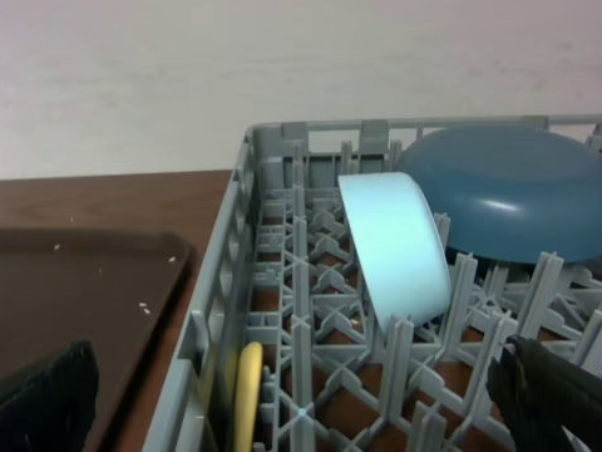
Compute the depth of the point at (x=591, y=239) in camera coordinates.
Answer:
Approximately 30.3 centimeters.
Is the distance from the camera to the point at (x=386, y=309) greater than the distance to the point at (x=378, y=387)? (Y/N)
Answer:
N.
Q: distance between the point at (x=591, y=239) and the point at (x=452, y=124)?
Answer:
Approximately 22.0 centimeters.
